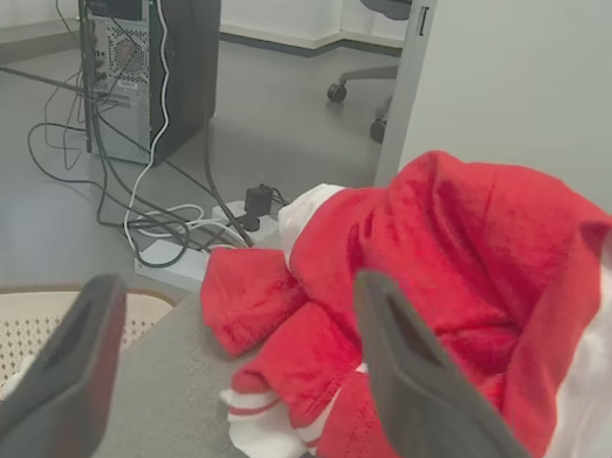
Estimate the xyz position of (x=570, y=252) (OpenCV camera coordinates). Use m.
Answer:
(0.104, 0.009, 0.240)

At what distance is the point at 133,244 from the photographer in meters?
1.06

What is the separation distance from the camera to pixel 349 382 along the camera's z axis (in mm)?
246

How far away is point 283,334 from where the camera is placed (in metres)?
0.26

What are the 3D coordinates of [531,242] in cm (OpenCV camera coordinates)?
(9.7, 0.6, 26.2)

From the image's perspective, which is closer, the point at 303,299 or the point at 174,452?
the point at 174,452

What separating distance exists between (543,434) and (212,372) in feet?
0.53

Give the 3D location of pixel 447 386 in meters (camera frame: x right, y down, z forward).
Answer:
(0.019, 0.022, 0.083)

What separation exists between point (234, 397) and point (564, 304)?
0.460ft

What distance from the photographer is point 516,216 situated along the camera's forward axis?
268mm

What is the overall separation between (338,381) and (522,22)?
1.711 feet

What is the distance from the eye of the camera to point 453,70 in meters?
0.70

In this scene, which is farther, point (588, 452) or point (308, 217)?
point (308, 217)

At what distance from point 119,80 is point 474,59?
0.85m

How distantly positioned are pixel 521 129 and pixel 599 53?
114 mm

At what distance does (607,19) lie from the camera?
60.1cm

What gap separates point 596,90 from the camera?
63.9 cm

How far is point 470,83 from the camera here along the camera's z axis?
694 millimetres

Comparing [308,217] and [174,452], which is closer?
[174,452]

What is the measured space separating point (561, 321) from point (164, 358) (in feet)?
0.65

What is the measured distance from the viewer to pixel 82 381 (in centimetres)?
7.7
